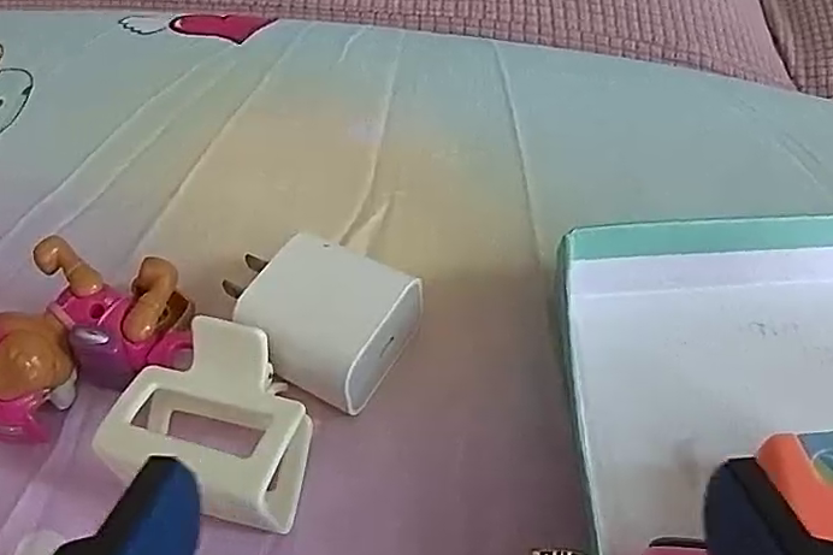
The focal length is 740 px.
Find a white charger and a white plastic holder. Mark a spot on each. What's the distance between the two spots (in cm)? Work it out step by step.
White charger: pixel (332, 313), depth ≈ 20.5 cm
White plastic holder: pixel (225, 384), depth ≈ 19.3 cm
Gap in the image plane ≈ 3.4 cm
Depth gap = 20.5 - 19.3 = 1.2 cm
Distance = sqrt(gap in the image plane^2 + depth gap^2) = sqrt(3.4^2 + 1.2^2) = 3.6 cm
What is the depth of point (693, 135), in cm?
28.8
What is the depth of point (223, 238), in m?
0.25
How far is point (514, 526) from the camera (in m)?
0.19
